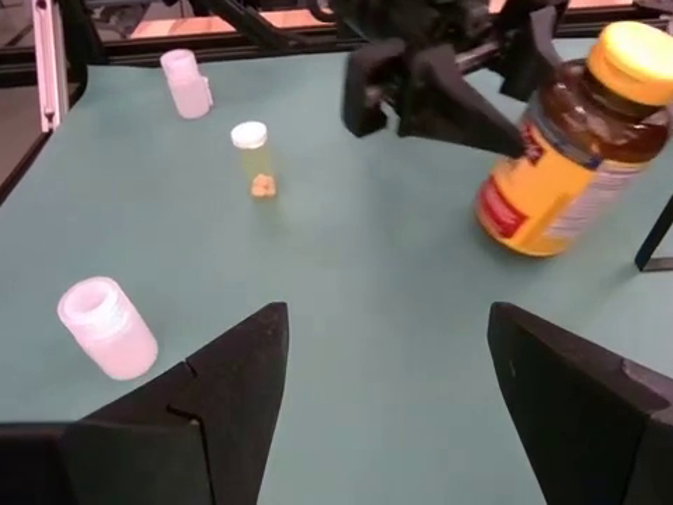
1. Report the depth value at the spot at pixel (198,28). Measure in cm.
61.1cm
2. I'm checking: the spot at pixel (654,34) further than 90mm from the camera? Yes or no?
yes
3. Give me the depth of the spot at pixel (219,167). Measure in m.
0.418m
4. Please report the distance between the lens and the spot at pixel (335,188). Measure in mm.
386mm
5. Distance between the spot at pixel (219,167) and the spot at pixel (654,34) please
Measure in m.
0.333m
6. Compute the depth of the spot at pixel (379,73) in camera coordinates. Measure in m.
0.244m
